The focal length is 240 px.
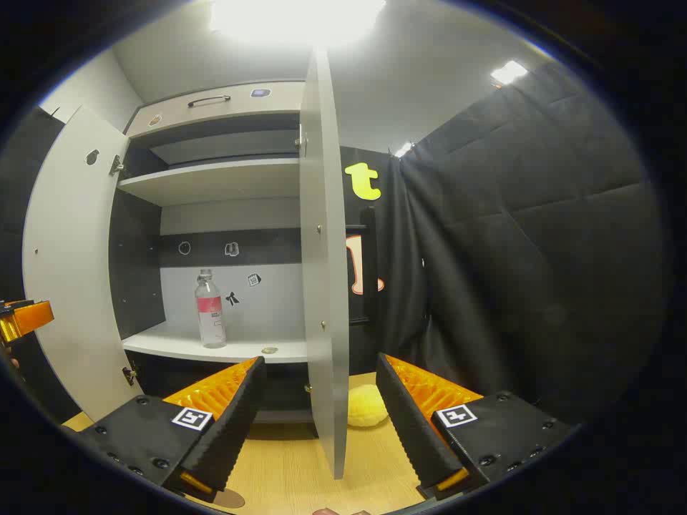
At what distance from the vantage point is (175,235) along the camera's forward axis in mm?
562

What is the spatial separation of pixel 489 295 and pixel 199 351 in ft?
3.08

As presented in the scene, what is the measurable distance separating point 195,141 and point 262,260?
448 millimetres

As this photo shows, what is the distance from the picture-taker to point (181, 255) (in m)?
0.57

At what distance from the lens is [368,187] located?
3.836 ft

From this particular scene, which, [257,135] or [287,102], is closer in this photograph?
[287,102]

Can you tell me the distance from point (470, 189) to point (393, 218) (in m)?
0.48

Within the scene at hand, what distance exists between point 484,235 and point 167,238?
1103 mm

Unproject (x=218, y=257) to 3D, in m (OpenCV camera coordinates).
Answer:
(-0.370, -0.003, 0.601)

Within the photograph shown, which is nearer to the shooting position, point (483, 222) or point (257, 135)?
point (257, 135)

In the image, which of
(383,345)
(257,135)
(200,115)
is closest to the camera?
(200,115)

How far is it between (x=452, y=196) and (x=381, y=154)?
0.62 m

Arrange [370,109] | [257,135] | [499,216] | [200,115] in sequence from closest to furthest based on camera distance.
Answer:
[200,115] → [257,135] → [499,216] → [370,109]

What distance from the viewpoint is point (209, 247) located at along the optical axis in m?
0.59

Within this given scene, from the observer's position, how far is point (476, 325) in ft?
2.57

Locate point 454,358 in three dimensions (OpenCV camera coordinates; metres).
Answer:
(0.532, 0.523, 0.868)

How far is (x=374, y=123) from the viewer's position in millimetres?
1305

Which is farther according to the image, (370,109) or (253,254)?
(370,109)

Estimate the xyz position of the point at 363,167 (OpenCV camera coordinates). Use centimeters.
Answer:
(12.2, -58.0, 119.1)

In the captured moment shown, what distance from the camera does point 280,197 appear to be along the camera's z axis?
0.64m

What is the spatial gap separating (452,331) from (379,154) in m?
1.19

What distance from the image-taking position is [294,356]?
1.329 ft

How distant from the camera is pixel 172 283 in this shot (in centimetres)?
56.0
